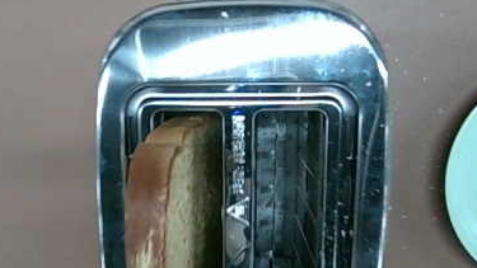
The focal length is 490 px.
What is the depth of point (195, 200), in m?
0.268
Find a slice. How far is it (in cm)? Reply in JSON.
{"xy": [176, 168], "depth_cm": 22.9}
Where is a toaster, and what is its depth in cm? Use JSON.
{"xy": [289, 69], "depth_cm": 24.0}
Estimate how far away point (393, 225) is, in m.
0.432
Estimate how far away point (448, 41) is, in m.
0.400
